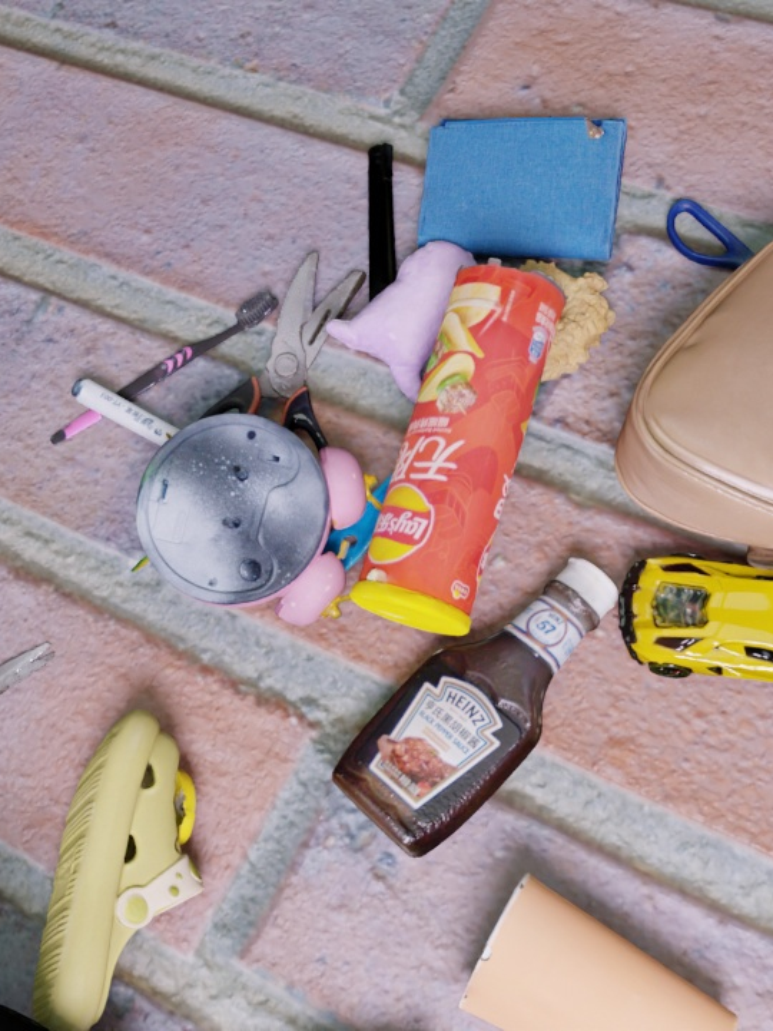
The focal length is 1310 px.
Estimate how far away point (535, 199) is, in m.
0.876
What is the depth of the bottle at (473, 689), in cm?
76.0
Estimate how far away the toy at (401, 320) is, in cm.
87.3
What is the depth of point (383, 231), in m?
0.911
